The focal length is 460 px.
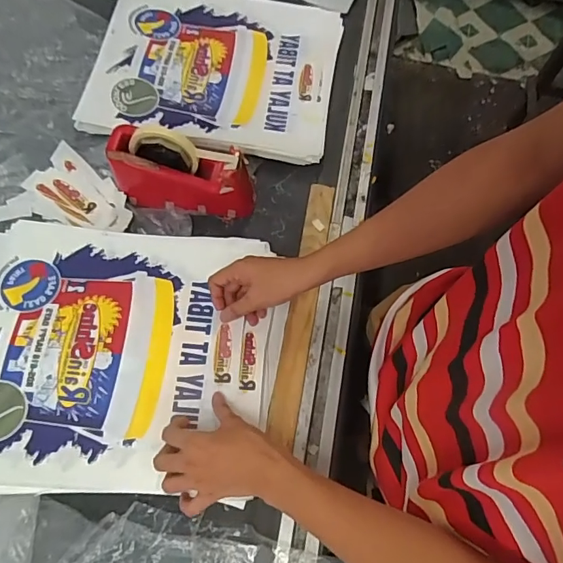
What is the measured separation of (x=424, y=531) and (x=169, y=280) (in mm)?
445

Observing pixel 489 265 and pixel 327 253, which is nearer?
pixel 489 265

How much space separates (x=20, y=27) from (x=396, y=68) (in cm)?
132.2

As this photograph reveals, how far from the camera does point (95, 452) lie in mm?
565

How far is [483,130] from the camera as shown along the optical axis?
1726mm

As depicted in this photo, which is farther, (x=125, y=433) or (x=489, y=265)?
(x=125, y=433)

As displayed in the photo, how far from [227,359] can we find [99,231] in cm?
26.1

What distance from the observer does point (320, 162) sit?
74.1cm

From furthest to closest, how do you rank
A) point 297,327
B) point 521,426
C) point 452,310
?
point 297,327, point 452,310, point 521,426

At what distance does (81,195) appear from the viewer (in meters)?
0.724

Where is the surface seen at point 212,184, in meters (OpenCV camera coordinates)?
(-0.098, -0.140, 0.673)

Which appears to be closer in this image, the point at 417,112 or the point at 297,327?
the point at 297,327

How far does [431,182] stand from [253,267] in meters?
0.232

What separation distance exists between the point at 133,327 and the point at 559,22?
83.12 inches

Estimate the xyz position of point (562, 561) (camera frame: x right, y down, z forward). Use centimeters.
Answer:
(19.5, 19.4, 30.2)

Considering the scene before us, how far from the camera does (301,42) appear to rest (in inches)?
32.82

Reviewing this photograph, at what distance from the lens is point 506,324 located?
37.4 centimetres

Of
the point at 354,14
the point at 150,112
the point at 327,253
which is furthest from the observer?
the point at 354,14

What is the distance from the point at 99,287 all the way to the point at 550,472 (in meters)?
0.571

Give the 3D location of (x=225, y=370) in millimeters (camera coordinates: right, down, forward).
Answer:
(-74, 118, 605)

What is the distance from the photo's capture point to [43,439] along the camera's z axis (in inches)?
22.50

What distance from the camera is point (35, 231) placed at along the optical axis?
0.669m

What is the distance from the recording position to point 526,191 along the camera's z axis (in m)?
0.450
